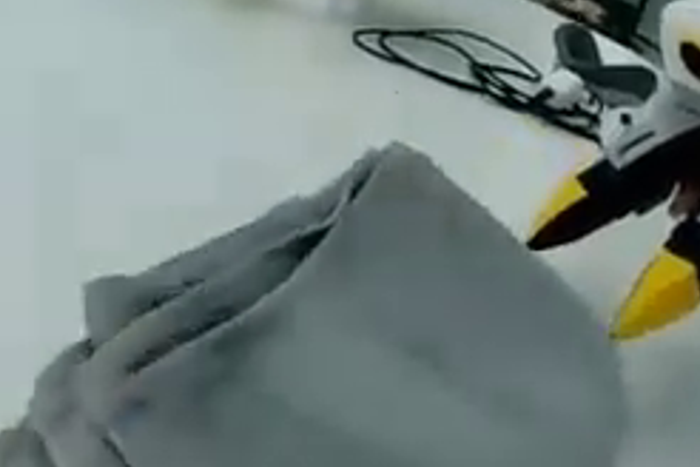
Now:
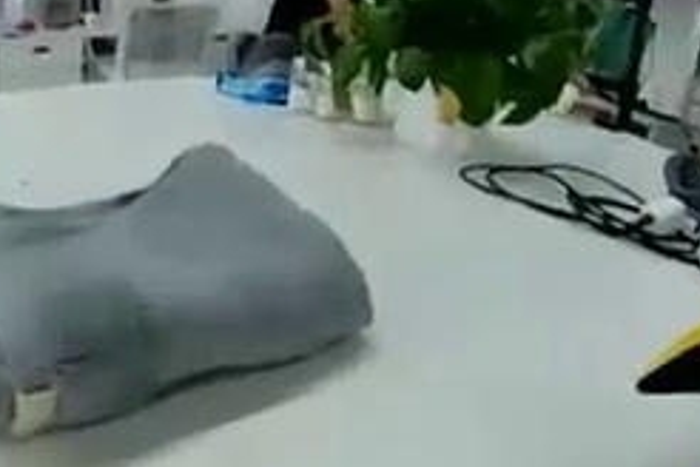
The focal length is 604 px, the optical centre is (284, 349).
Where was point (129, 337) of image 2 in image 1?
[136, 308]
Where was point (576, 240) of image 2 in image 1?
[482, 115]
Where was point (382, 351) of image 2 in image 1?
hidden
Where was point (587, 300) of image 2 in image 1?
[512, 186]
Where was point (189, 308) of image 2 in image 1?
[188, 260]
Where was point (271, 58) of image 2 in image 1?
out of view
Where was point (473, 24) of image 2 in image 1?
out of view
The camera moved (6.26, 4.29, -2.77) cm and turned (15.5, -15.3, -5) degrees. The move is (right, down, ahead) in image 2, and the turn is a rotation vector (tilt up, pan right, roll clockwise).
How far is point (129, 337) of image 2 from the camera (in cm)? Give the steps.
Same point in image 1: (136, 308)
Lens distortion: small
Corrected for the turn = (136, 308) rotated by (-15.5, 15.3, 5) degrees = (297, 467)
Parallax in x = 297 - 129 = 168 px
Pixels from centre = 297 - 284 = 13 px
Depth = (focal length * move right - pixels from centre * move ahead) / parallax = (604 * 6.26 - 13 * (-2.77)) / 168 = (3781.04 - (-36.01)) / 168 = 3817.05 / 168 = 22.7 cm
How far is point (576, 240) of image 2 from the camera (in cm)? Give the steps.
Same point in image 1: (482, 115)
Lens distortion: too large to triangulate
Estimated depth ≈ 52.4 cm
